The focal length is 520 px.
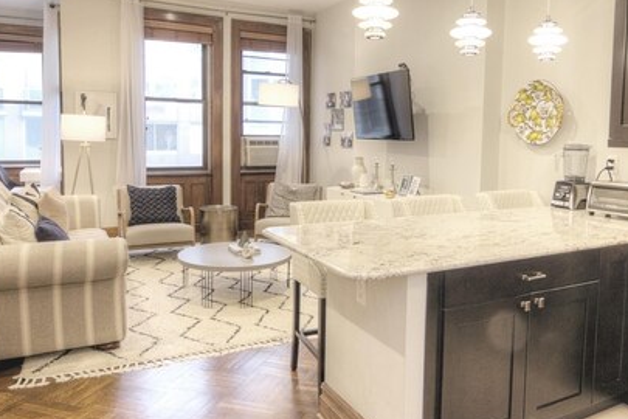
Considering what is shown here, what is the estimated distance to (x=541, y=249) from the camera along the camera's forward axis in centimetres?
230

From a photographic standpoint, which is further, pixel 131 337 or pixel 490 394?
pixel 131 337

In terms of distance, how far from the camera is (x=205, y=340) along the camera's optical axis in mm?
3781

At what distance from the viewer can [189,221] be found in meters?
6.46

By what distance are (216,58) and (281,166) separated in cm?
179

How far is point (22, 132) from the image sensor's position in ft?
27.4

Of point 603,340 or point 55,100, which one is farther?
point 55,100

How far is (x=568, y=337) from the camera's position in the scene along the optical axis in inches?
97.5

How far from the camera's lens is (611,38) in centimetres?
334

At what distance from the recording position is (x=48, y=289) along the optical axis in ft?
11.0

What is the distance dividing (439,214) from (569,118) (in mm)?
1406

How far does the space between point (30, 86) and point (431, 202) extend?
727 cm

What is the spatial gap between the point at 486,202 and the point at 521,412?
159cm

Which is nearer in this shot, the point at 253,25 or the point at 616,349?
the point at 616,349

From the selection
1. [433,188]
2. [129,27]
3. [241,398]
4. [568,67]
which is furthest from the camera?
[129,27]

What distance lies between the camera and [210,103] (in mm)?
7435

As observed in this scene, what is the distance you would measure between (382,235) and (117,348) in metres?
2.11

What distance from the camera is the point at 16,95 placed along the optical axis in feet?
27.0

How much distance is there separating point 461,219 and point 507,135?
5.40 ft

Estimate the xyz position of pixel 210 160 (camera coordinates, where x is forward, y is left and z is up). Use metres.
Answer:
(7.57, 1.47, 0.72)

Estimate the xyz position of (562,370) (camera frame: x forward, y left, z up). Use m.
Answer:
(2.50, -1.19, -0.76)

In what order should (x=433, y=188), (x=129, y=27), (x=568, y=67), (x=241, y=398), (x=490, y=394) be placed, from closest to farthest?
1. (x=490, y=394)
2. (x=241, y=398)
3. (x=568, y=67)
4. (x=433, y=188)
5. (x=129, y=27)

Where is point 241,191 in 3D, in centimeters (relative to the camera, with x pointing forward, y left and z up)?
(775, 105, 28)
